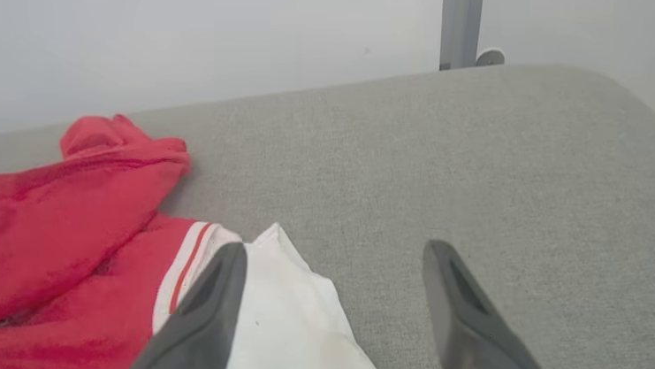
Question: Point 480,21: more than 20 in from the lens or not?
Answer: yes

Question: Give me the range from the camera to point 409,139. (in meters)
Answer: 0.372 m

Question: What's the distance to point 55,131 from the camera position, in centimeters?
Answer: 45.9 cm

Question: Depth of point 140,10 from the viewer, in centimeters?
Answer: 54.6 cm

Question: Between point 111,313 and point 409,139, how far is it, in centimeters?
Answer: 25.5 cm

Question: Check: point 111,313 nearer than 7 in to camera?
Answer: no

